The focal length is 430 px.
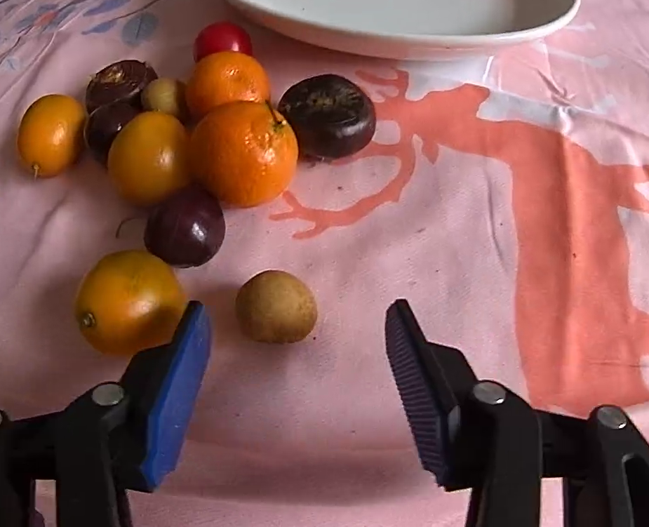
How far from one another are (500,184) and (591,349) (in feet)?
0.258

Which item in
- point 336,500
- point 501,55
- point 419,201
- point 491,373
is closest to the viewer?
point 336,500

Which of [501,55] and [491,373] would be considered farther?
[501,55]

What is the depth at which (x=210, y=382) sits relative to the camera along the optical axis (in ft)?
0.451

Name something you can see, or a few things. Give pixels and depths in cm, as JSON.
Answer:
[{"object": "yellow-orange citrus", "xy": [129, 302], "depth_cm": 11.9}]

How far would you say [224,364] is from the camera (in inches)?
5.54

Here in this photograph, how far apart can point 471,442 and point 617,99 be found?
0.722ft

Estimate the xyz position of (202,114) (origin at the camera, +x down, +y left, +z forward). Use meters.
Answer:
(-0.062, 0.051, 0.169)

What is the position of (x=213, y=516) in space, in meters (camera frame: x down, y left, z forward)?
(0.076, 0.031, 0.109)

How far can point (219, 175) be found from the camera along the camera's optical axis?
0.145 meters

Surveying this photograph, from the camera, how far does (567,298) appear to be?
0.147 meters

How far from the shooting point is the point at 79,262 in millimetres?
156

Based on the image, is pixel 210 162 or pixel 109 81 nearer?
pixel 210 162

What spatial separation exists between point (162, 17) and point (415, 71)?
17.0 cm

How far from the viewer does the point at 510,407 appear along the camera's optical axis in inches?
3.03

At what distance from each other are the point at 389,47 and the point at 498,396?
0.155 meters

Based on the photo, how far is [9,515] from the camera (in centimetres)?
4.7

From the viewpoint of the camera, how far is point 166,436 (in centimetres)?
7.9
